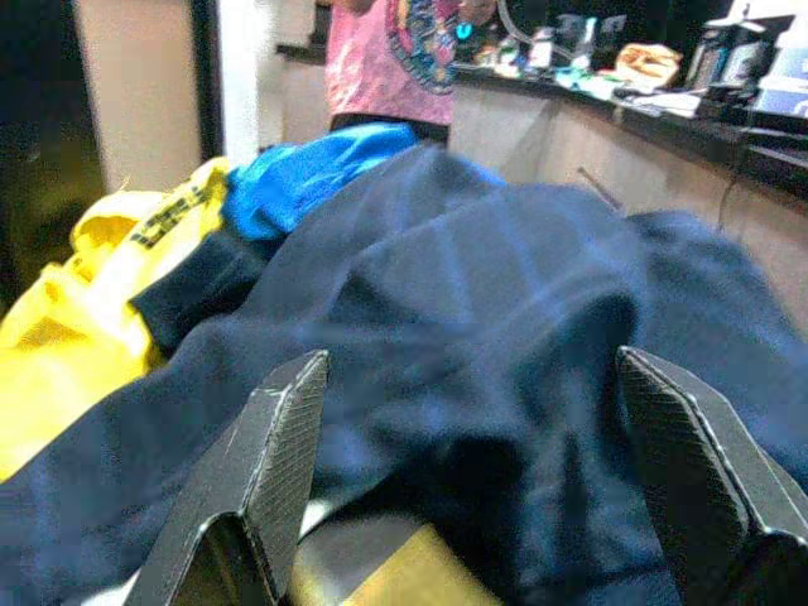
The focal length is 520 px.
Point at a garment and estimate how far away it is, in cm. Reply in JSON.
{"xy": [388, 66], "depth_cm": 128.5}
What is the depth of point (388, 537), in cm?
11.7
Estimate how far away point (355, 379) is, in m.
0.14
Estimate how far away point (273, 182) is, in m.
0.32
